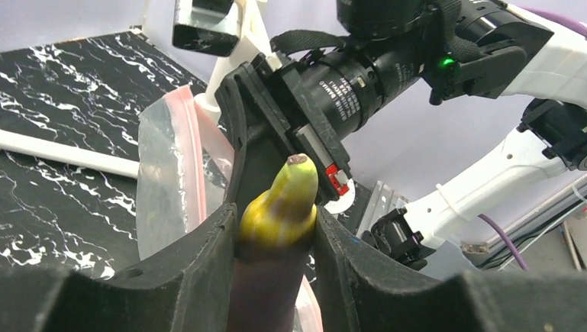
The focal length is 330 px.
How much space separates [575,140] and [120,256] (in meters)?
0.563

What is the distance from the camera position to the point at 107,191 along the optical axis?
0.477 meters

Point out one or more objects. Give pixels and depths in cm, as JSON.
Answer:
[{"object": "dark purple eggplant", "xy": [266, 292], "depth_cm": 13.4}]

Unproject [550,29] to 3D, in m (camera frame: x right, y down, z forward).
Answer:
(0.190, -0.101, 0.252)

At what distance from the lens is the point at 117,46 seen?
755 millimetres

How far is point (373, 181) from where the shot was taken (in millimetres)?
820

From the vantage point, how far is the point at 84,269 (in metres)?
0.386

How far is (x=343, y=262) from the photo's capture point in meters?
0.083

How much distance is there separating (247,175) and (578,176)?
0.704 meters

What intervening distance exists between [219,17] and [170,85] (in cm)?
58.8

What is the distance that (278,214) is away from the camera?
0.397 ft

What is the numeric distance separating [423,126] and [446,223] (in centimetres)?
30.8

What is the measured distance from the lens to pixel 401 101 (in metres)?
0.706

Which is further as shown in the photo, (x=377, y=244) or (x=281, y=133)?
(x=377, y=244)

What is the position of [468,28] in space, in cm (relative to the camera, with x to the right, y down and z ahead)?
(12.2, -9.6, 23.7)

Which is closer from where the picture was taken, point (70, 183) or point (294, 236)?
point (294, 236)

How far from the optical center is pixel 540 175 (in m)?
0.411

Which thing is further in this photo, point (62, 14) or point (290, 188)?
point (62, 14)
